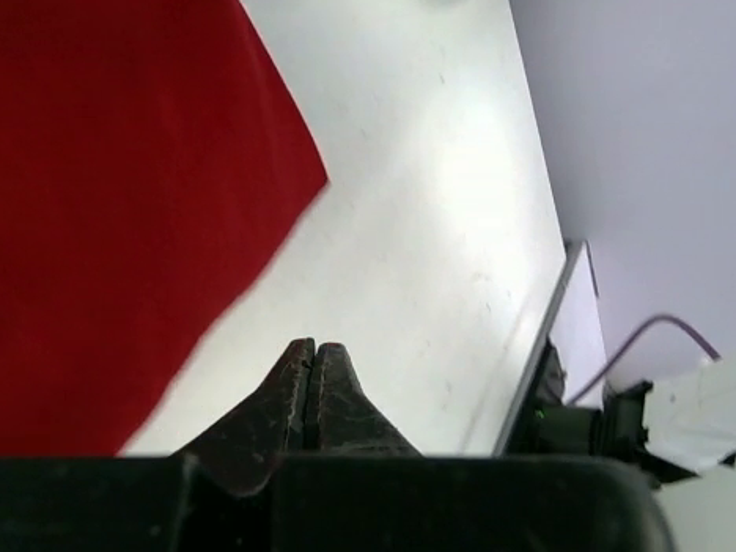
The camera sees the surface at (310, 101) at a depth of 13.3 in.
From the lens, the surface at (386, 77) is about 16.0 in away.
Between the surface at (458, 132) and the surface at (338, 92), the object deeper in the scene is the surface at (458, 132).
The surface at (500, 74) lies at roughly 23.0 in from the camera.
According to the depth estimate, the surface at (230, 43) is 9.5 in from the camera.
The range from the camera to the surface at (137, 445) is 9.4 in.
